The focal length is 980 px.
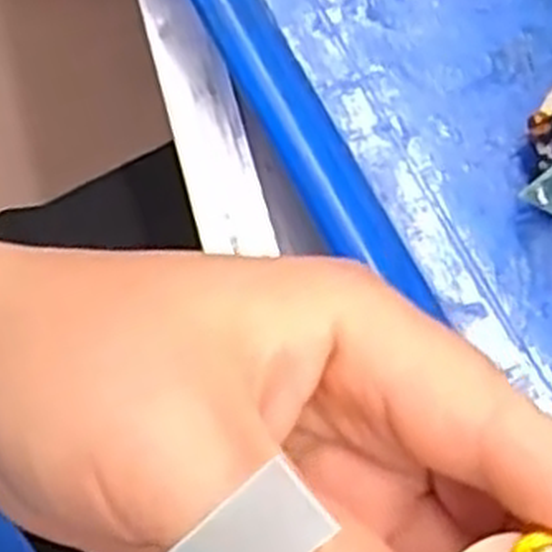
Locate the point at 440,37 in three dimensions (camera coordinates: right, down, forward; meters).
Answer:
(0.047, -0.069, 0.280)

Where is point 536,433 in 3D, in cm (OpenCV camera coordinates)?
(3.9, 2.4, 14.6)

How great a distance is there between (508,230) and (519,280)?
0.047ft

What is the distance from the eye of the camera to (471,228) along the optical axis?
264mm

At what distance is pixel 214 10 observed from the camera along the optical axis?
260 mm

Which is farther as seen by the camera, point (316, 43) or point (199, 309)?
point (316, 43)

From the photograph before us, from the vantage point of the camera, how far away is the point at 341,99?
0.908 feet

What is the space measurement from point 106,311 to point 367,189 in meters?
0.122

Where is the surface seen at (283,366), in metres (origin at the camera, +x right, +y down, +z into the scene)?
(0.001, 0.015, 0.161)

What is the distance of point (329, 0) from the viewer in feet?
0.937

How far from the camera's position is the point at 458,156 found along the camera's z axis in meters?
0.270

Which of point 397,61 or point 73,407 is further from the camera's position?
point 397,61

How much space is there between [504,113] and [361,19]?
5.0cm

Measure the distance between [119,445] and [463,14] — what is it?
0.601 ft

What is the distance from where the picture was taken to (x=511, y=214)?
0.265 metres

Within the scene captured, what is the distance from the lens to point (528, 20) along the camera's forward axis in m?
0.278

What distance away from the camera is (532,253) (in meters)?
0.260

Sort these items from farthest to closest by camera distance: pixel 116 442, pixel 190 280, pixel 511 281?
pixel 511 281
pixel 190 280
pixel 116 442

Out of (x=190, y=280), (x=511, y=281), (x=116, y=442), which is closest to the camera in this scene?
(x=116, y=442)

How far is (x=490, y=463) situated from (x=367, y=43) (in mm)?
164

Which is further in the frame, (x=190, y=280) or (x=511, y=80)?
(x=511, y=80)

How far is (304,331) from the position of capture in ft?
0.533
